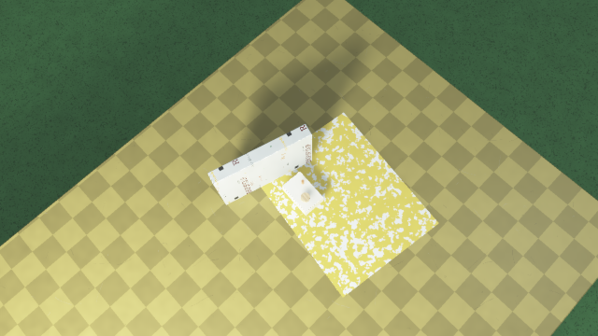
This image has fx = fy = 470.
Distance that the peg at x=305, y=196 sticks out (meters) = 0.007
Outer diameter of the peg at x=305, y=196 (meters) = 0.016
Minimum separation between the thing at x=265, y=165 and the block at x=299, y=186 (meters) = 0.015
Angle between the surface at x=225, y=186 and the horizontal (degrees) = 90
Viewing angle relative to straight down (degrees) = 20
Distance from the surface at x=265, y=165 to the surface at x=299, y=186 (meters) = 0.085
